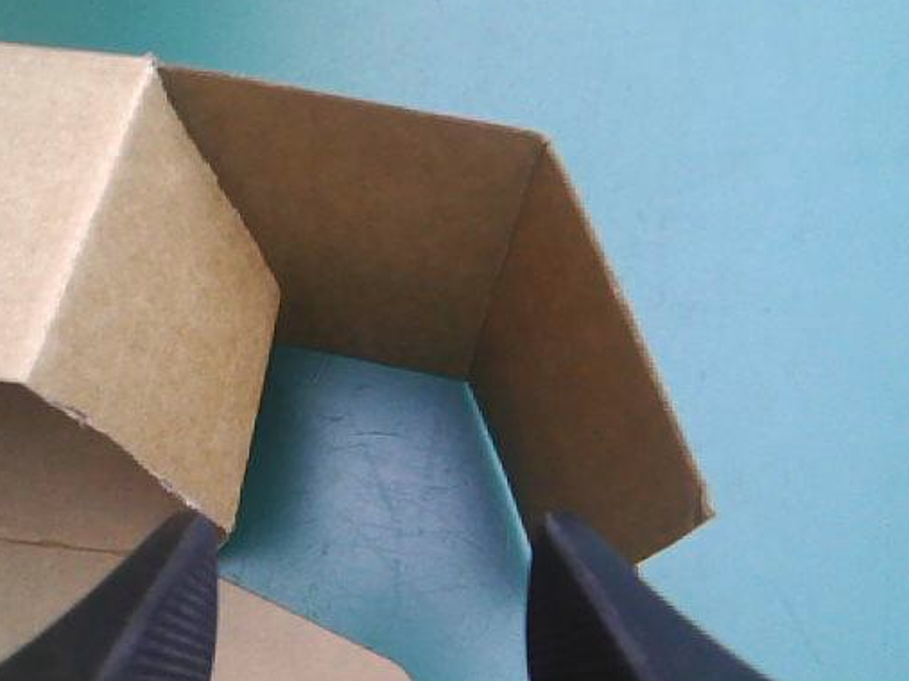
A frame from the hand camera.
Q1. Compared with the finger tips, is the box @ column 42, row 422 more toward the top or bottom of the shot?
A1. Top.

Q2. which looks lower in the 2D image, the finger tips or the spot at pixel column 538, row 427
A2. The finger tips.

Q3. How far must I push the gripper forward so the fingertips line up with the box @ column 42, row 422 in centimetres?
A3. 23.5 cm.

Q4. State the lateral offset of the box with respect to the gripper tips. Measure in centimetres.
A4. 13.6 cm to the left.

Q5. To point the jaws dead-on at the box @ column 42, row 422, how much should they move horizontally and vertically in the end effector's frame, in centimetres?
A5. 13.6 cm to the left / 9.0 cm down.

